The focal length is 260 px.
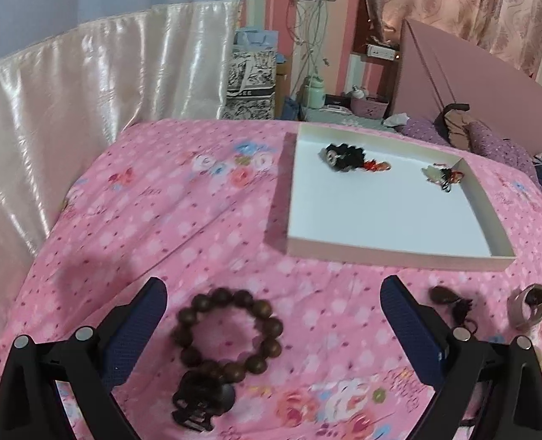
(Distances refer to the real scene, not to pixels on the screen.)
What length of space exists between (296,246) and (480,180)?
45.2 centimetres

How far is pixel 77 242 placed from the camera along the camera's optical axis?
0.271 m

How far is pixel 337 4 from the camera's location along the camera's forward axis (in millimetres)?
950

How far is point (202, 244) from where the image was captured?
0.910ft

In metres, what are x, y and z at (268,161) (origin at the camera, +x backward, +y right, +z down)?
(-0.395, -0.003, -0.091)

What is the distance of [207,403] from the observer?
162 mm

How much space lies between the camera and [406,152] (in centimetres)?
43.8

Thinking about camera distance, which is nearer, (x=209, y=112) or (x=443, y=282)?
(x=443, y=282)

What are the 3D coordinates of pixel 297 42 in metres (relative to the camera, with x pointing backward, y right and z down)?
(-1.143, 0.141, -0.931)

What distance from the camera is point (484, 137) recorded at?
0.917 m

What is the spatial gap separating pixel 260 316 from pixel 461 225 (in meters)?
0.337

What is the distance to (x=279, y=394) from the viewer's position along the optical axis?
0.630 feet

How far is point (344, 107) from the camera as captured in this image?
4.380 feet

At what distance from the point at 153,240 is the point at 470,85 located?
5.550ft

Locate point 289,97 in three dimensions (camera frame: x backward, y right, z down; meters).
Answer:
(-1.353, 0.102, -0.688)

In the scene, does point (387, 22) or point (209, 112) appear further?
point (387, 22)

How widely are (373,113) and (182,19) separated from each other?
1.096 metres

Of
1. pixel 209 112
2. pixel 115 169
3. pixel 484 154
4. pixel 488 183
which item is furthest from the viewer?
pixel 484 154

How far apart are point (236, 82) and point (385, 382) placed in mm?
970

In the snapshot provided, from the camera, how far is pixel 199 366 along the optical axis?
0.639 feet

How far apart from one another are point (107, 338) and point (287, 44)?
1.467 m

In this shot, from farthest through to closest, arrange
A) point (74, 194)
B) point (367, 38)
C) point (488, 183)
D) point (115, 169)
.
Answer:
point (367, 38)
point (488, 183)
point (115, 169)
point (74, 194)
